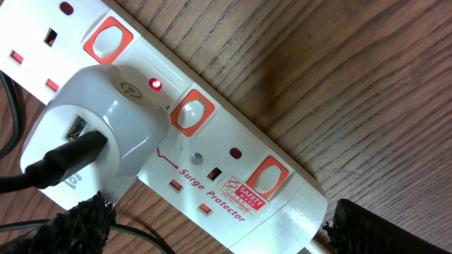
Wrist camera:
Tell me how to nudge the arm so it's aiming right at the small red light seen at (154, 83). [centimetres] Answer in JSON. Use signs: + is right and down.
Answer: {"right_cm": -3.5, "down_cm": -4.3}
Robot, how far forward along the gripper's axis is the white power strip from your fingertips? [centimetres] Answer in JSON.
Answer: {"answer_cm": 3.1}
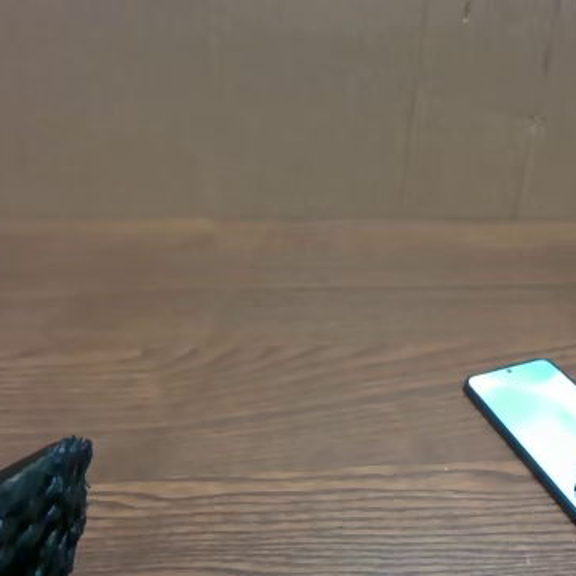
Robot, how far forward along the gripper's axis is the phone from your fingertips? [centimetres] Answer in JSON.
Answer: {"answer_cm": 19.3}
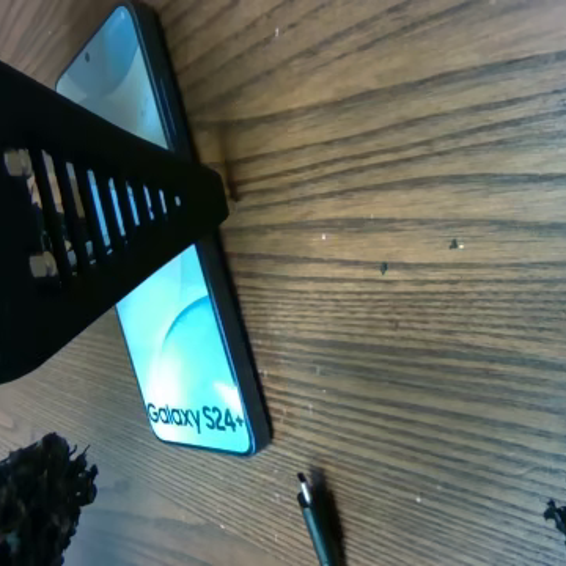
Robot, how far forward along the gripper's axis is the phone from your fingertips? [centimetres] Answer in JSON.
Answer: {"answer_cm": 8.9}
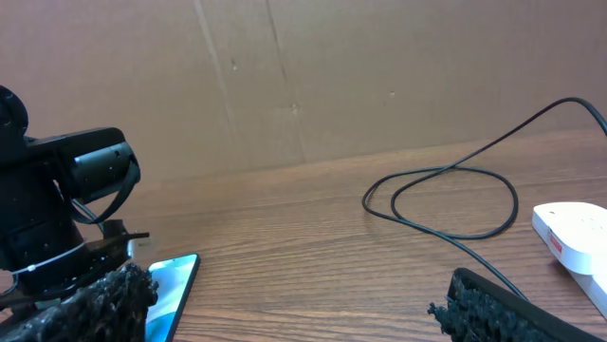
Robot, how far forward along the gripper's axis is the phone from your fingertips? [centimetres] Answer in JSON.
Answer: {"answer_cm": 24.5}
